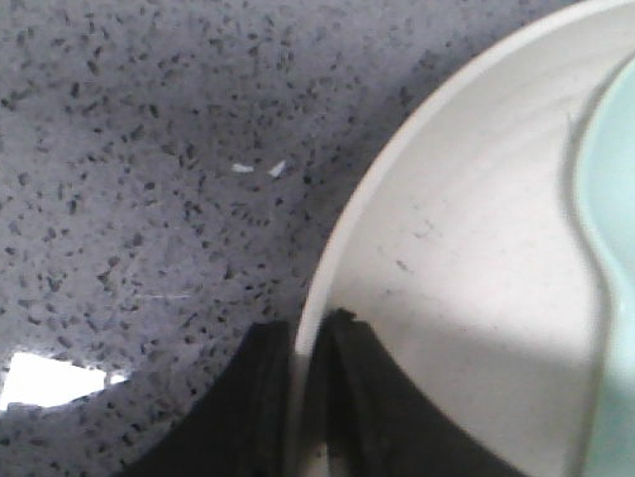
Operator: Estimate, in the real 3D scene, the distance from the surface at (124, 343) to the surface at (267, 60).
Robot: 7.0 cm
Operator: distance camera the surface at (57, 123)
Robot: 13.3 cm
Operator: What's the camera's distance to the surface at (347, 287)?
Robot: 13.4 cm
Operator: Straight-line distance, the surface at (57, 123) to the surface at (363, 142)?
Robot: 6.7 cm
